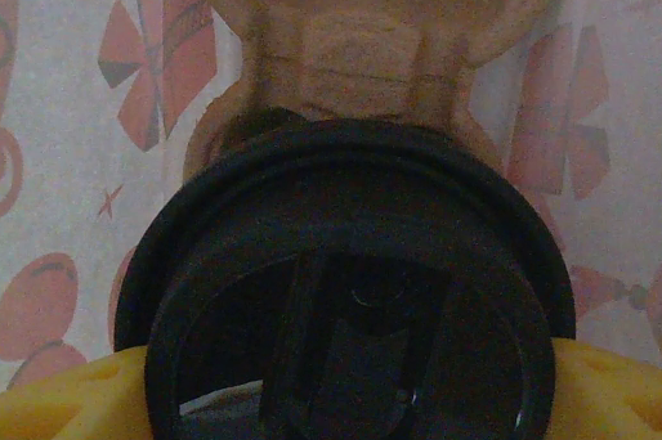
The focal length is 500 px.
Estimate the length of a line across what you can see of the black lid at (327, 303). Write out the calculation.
Real span ≈ 8.3 cm
Opposite edges: (119, 303), (572, 303)
Span in pixels = 572 − 119 = 453 px
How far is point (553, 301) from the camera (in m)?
0.093
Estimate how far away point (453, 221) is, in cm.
7.6
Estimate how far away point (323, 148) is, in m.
0.085
